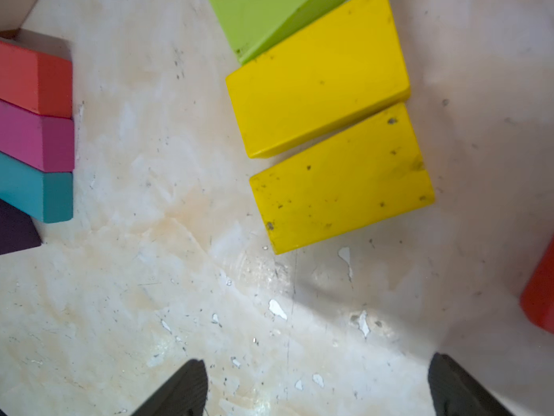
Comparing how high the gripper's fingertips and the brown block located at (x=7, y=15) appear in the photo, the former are lower.
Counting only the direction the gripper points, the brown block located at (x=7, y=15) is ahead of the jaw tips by 11.8 cm.
